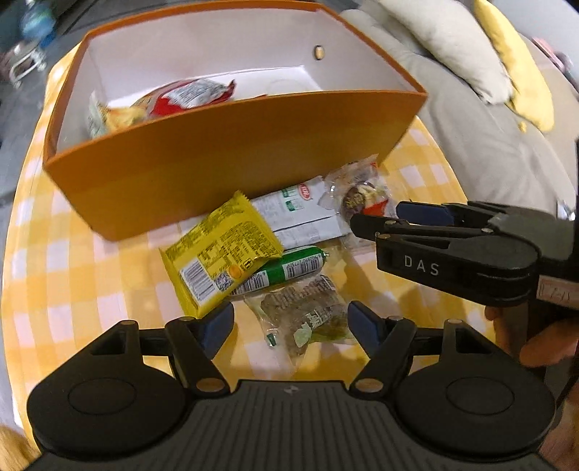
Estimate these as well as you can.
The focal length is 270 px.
(1) What is the longest measurement of the yellow snack packet?
Solution: 8.4 centimeters
(2) Please tell me the depth of the yellow snack packet as seen from the camera.
Solution: 19.0 centimeters
